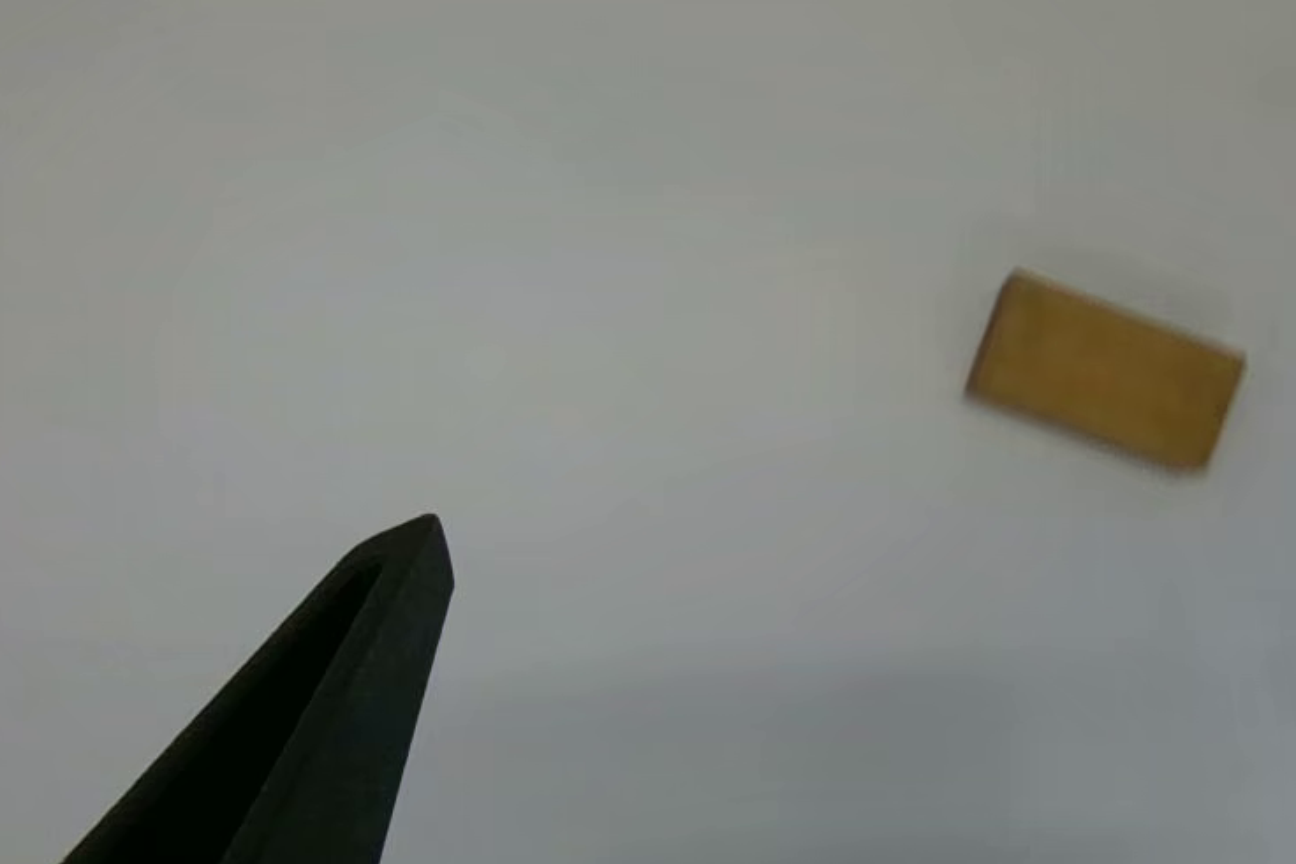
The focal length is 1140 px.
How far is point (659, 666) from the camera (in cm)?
32.3
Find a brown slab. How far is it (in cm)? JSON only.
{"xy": [1106, 370], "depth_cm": 30.2}
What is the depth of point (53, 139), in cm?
32.4
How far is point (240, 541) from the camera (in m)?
0.324
